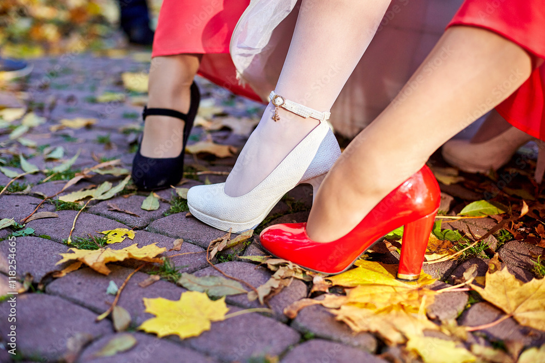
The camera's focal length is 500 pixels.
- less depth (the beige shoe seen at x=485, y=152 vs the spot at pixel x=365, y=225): The spot at pixel x=365, y=225
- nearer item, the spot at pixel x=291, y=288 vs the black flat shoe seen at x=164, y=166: The spot at pixel x=291, y=288
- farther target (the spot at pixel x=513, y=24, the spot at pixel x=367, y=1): The spot at pixel x=367, y=1
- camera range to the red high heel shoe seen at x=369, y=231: 0.599 m
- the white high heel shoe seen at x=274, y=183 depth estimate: 0.674 m
